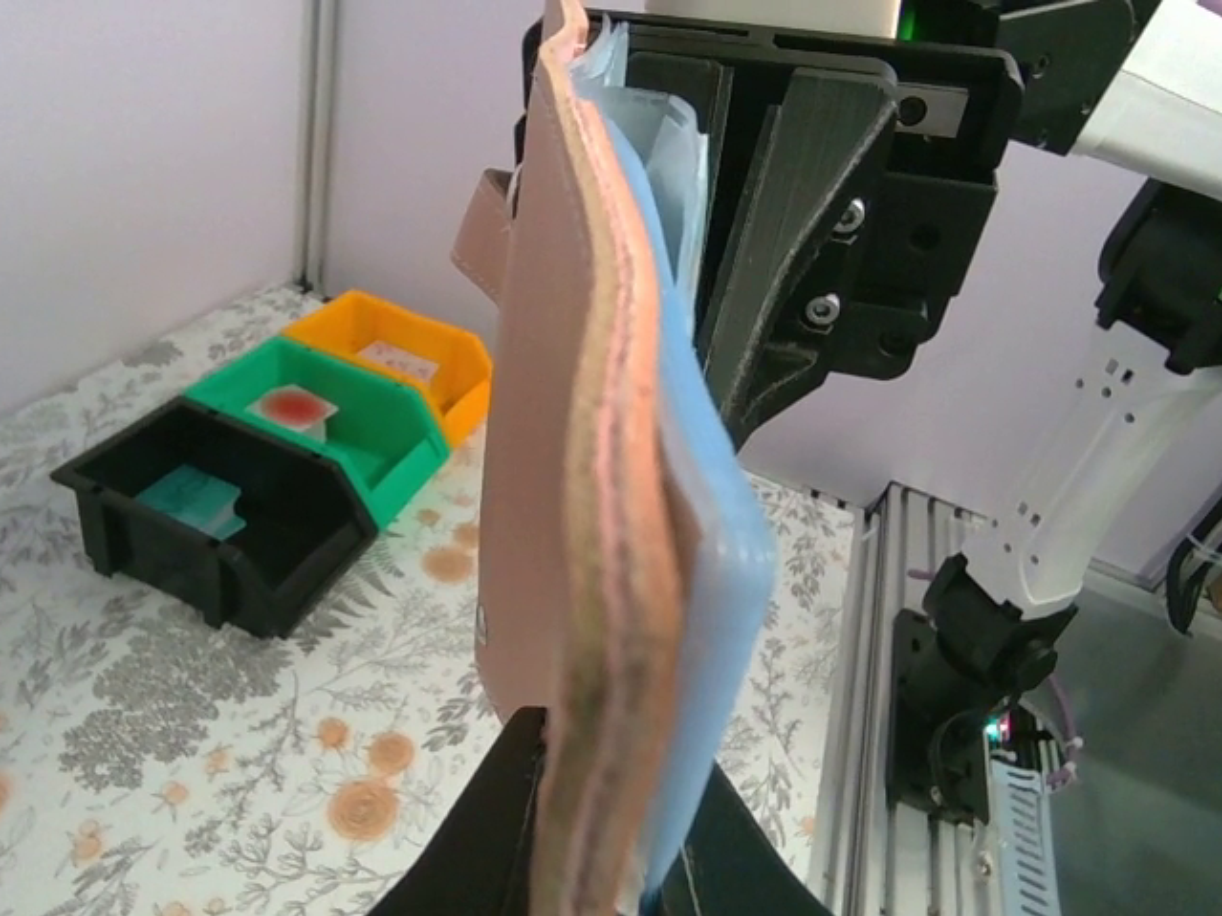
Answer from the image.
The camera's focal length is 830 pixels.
Query: How wide is the black bin seen at 253,578, so I know how far to open the claw?
[A] 3cm
[B] 6cm
[C] 2cm
[D] 13cm
Result: [D] 13cm
Query: how long is the black bin seen at 253,578 actually, not in the image
[A] 9cm
[B] 19cm
[C] 13cm
[D] 27cm
Result: [B] 19cm
Query: The black bin seen at 253,578 is how far from the camera?
[A] 100cm
[B] 52cm
Result: [B] 52cm
